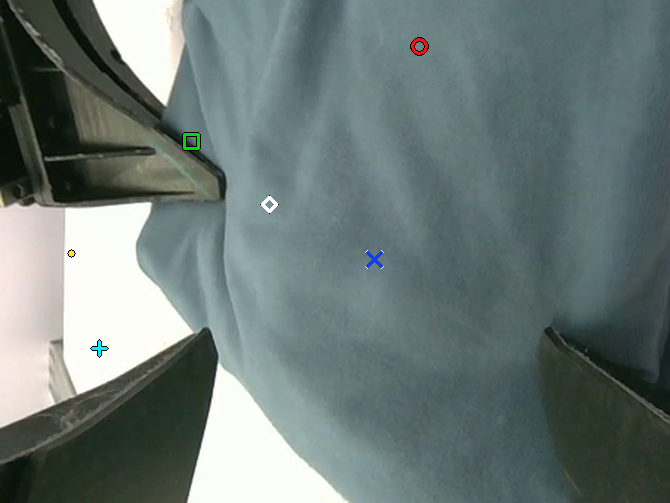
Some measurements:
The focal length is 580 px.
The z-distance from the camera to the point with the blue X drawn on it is 17.9 cm.
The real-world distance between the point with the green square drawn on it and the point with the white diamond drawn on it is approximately 7.8 cm.
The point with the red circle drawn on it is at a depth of 15.9 cm.
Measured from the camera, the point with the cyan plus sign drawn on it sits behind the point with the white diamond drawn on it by 38.1 cm.
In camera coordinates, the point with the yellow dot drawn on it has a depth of 65.6 cm.
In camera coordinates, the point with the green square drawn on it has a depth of 27.1 cm.
